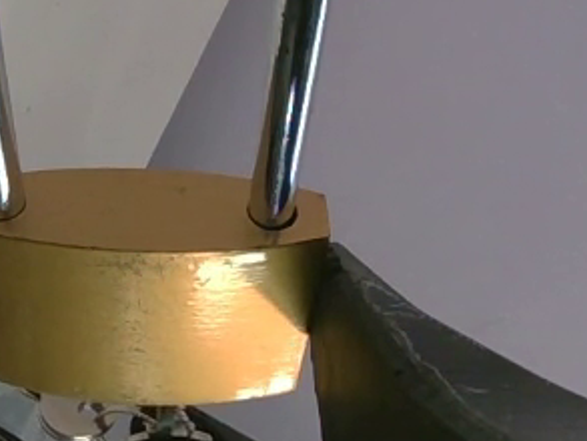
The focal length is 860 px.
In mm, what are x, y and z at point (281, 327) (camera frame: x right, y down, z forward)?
(-2, 17, 138)

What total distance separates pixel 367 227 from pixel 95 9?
0.32 metres

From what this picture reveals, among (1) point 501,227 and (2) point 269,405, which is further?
(2) point 269,405

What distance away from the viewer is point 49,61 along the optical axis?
517mm

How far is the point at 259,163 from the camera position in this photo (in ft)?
0.41

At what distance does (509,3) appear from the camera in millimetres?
700

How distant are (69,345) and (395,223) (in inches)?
24.56

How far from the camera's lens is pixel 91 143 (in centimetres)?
62.6

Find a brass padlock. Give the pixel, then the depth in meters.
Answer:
(139, 297), 0.125 meters

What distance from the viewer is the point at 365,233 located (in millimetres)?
750

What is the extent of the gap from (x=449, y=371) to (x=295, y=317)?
4.8 centimetres

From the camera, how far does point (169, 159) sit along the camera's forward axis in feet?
2.57

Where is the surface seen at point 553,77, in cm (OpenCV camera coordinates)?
(19.8, -11.2, 69.8)

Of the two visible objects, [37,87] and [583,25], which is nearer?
[37,87]

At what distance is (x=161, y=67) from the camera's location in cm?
66.0

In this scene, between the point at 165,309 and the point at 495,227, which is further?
the point at 495,227

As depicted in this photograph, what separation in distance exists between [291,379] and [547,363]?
0.61m

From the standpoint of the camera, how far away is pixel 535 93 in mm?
703
